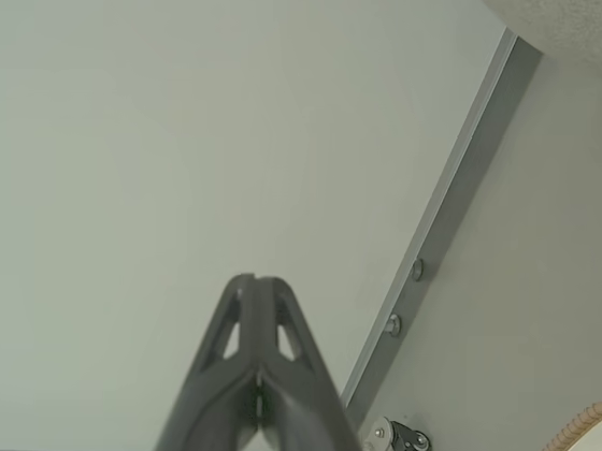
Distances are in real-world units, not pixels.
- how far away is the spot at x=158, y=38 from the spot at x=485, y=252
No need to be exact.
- 50 cm
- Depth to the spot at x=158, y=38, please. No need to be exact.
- 56 cm
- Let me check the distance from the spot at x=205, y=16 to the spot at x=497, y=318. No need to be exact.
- 51 cm
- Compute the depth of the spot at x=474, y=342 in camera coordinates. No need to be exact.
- 73 cm
